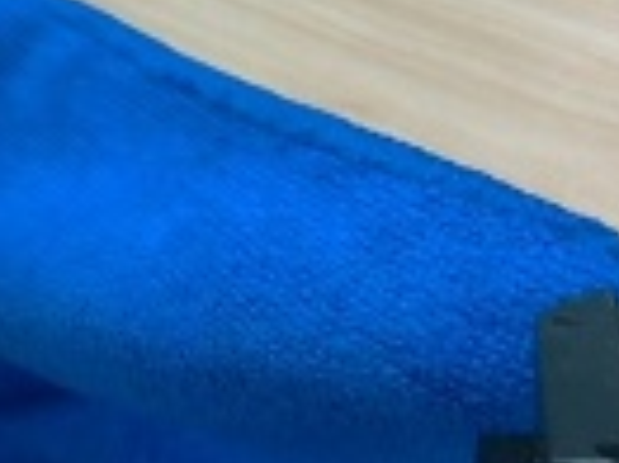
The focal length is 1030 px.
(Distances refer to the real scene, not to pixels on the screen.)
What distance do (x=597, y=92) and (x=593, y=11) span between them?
0.062 metres

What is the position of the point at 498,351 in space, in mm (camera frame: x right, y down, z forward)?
(19, 12, 103)

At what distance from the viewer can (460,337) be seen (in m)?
0.103

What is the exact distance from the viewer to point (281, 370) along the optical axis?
0.374 feet

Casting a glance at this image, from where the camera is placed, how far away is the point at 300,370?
11.2 cm

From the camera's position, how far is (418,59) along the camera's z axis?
1.402ft

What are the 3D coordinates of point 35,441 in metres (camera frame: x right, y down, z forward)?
(-0.069, 0.055, 0.285)

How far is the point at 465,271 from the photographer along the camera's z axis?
0.347 feet

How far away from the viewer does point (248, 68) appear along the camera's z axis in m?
0.445

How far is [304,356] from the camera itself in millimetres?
111

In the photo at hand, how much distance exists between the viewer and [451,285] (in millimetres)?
105

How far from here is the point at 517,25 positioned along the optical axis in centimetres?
43.5

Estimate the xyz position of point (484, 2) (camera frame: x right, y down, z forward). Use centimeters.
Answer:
(7.7, -10.0, 45.3)
